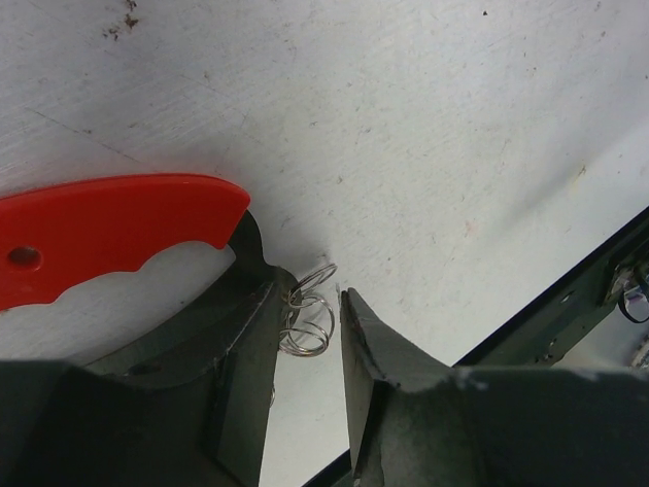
further back: the surface at (351, 243) or the surface at (213, 388): the surface at (351, 243)
camera proximity the surface at (555, 473) vs the surface at (622, 254): the surface at (555, 473)
the surface at (193, 238) camera range: 12.3 cm
closer to viewer the surface at (373, 101) vs the surface at (156, 38): the surface at (156, 38)
Euclidean distance the surface at (156, 38) to the surface at (351, 243): 10.2 cm
line length the surface at (622, 254) to the surface at (193, 238): 40.4 cm
